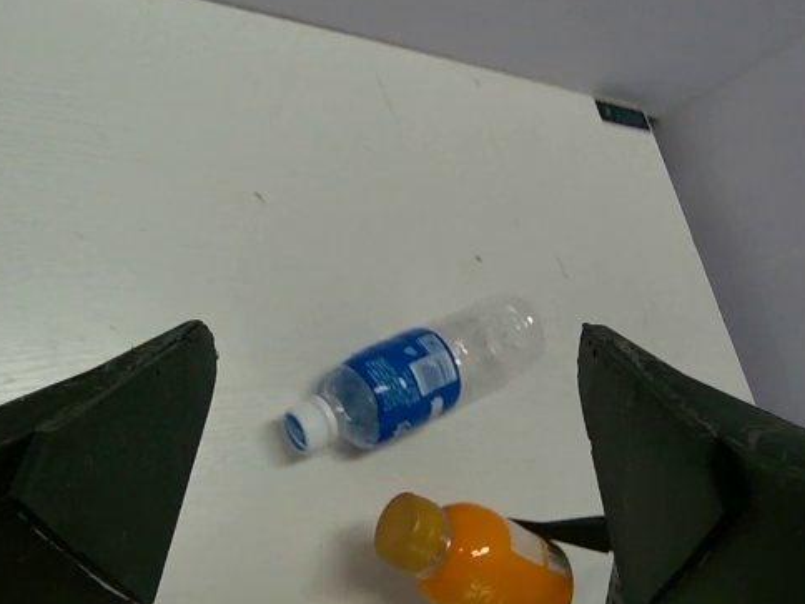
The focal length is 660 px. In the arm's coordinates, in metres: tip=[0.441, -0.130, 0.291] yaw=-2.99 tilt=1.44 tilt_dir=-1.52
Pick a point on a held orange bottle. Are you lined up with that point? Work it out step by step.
Held orange bottle: pixel (479, 573)
Going straight down, the gripper lands at: (101, 503)
Error right in the picture ≈ 0.184 m
Error up in the picture ≈ -0.030 m
Picture right, in the arm's axes = (cos(yaw), sin(yaw)) = (cos(-2.99), sin(-2.99)) = (-0.989, -0.151)
Picture up, in the arm's axes = (-sin(yaw), cos(yaw)) = (0.151, -0.989)
Move = error right × picture right + error up × picture up = 0.184 × (-0.989, -0.151) + (-0.030) × (0.151, -0.989) = (-0.187, 0.002) m
Target = tip + move = (0.441, -0.130) + (-0.187, 0.002) = (0.254, -0.128) m
Distance to move = √((-0.187)² + 0.002²) = 0.187 m
Lined up (within 0.02 m)? 0.187 ≥ 0.02, so no
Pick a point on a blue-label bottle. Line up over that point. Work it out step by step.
Blue-label bottle: pixel (414, 383)
Going straight down, the gripper lands at: (101, 503)
Error right in the picture ≈ 0.156 m
Error up in the picture ≈ 0.081 m
Picture right, in the arm's axes = (cos(yaw), sin(yaw)) = (cos(-2.99), sin(-2.99)) = (-0.989, -0.151)
Picture up, in the arm's axes = (-sin(yaw), cos(yaw)) = (0.151, -0.989)
Move = error right × picture right + error up × picture up = 0.156 × (-0.989, -0.151) + 0.081 × (0.151, -0.989) = (-0.142, -0.104) m
Target = tip + move = (0.441, -0.130) + (-0.142, -0.104) = (0.299, -0.234) m
Distance to move = √((-0.142)² + (-0.104)²) = 0.176 m
Lined up already (within 0.02 m)? 0.176 ≥ 0.02, so no
